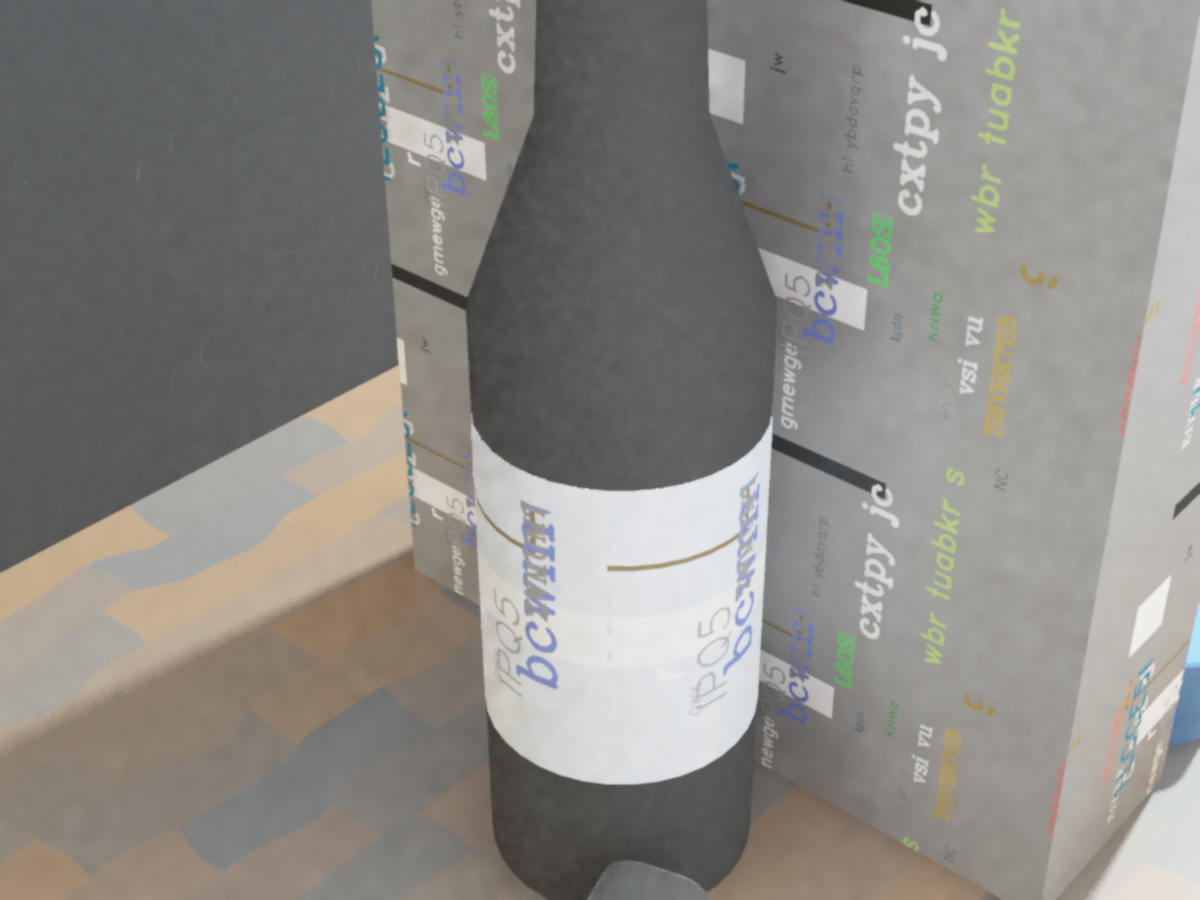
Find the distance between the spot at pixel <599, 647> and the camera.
380 mm or so.
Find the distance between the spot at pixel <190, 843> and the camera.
442 mm or so.
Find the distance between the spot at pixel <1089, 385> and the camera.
349 mm or so.
